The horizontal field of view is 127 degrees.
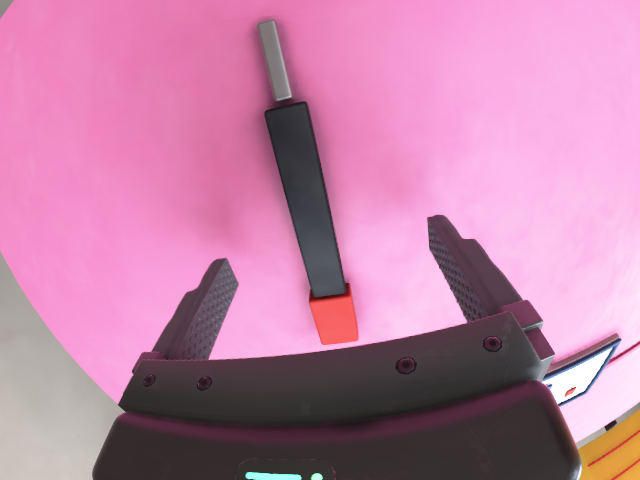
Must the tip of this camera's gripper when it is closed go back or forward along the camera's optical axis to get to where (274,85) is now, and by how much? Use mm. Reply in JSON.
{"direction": "back", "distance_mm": 26}

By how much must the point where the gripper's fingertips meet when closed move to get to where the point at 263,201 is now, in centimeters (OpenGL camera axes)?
(-3.7, 3.0, -1.3)

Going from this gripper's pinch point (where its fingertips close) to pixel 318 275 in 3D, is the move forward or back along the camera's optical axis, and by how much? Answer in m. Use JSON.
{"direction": "forward", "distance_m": 0.023}

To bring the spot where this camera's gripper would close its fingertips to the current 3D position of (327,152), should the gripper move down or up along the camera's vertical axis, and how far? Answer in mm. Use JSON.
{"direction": "up", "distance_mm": 55}

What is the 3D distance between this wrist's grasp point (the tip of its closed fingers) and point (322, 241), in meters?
0.013

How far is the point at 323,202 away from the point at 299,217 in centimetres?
1.6

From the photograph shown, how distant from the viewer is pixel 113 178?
162mm

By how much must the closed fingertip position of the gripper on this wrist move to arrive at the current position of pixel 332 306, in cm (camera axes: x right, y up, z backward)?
(0.5, -3.6, -2.9)

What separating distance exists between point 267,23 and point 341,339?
20.2 centimetres

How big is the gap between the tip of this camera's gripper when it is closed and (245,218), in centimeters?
5.7

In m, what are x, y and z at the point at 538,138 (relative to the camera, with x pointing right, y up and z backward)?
(0.138, 0.064, -0.138)

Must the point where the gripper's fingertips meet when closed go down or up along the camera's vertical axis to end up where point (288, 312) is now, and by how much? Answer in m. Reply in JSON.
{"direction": "down", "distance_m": 0.047}

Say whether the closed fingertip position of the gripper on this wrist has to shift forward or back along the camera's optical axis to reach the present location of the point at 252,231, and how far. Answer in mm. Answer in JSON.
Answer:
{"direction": "forward", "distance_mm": 23}

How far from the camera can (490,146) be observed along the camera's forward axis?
144 mm

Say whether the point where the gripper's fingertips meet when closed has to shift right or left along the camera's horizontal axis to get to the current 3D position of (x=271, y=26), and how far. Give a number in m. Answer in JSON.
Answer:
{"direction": "left", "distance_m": 0.027}

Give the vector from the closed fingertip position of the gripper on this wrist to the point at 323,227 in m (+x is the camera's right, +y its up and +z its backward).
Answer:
(-0.001, 0.014, -0.007)

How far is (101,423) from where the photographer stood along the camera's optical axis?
1.030 metres

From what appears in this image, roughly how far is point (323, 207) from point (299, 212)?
0.013 m

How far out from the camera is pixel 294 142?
13.9 centimetres

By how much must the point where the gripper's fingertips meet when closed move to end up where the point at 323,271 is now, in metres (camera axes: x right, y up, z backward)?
(-0.001, -0.012, -0.021)
